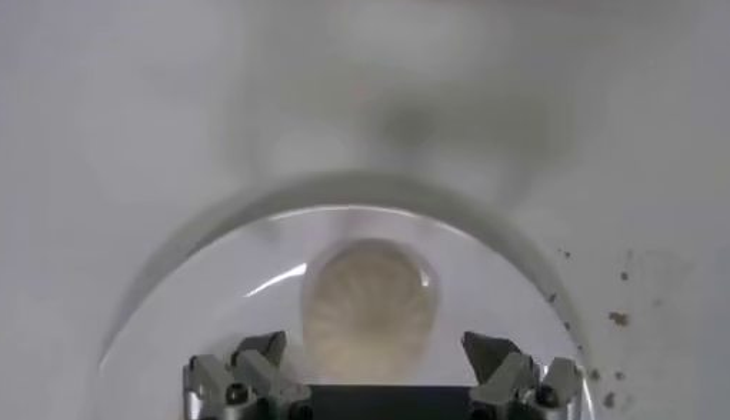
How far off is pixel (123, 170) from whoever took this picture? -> About 290 mm.
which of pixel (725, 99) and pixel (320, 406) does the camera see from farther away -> Pixel (725, 99).
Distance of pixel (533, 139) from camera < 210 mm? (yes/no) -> No.
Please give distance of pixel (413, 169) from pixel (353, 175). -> About 40 mm.
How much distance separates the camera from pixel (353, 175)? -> About 306 mm.
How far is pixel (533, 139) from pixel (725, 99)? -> About 145 mm.
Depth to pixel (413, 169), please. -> About 311 mm.
